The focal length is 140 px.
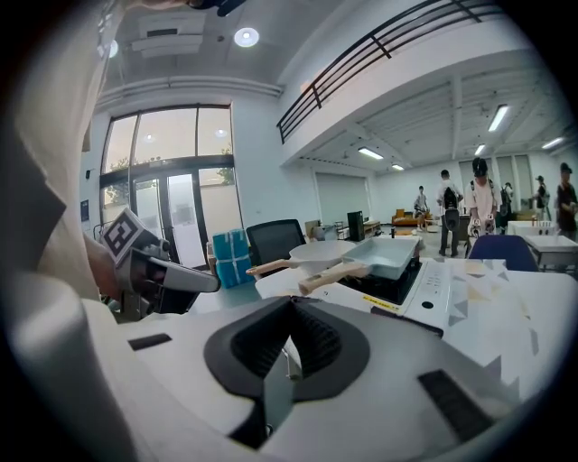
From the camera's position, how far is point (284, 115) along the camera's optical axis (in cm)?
302.5

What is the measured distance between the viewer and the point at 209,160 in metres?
2.899

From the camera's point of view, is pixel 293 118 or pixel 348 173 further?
pixel 348 173

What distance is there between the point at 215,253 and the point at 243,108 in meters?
3.883

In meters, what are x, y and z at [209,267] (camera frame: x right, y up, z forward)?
(-2.011, -0.983, 3.048)

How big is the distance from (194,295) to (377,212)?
6.921 meters

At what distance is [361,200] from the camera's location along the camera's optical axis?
542.5 centimetres

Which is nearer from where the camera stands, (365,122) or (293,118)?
(365,122)

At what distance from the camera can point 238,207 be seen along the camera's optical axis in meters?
3.366

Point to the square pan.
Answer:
(390, 254)

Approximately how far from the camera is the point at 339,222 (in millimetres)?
4644

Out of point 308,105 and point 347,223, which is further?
point 347,223

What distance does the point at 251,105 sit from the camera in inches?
121.52

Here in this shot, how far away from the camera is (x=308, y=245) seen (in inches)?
29.56

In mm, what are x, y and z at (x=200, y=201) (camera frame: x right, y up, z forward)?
(-2136, 640, 2919)

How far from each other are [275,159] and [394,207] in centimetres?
514.5

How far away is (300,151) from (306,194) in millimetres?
1424

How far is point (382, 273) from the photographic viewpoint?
26.3 centimetres
